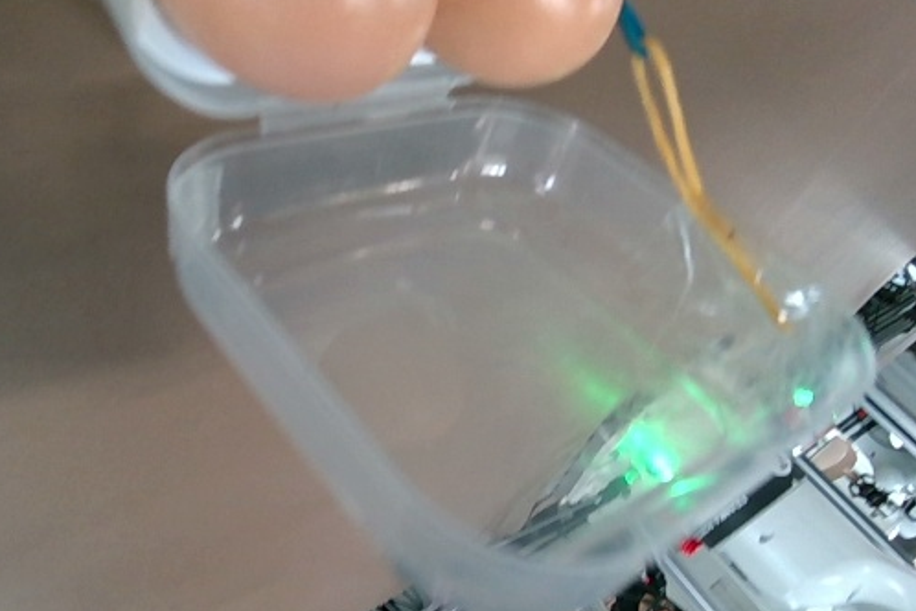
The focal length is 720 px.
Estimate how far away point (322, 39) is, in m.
0.10
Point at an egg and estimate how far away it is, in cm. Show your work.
Pixel: (309, 19)
Opposite edges: (171, 21), (429, 21)
Apparent span = 429 - 171 = 258 px
Actual span: about 3.9 cm
Distance from the camera = focal length * actual span / apparent span = 720 * 3.9 / 258 = 10.9 cm
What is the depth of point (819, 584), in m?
0.65
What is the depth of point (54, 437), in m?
0.23
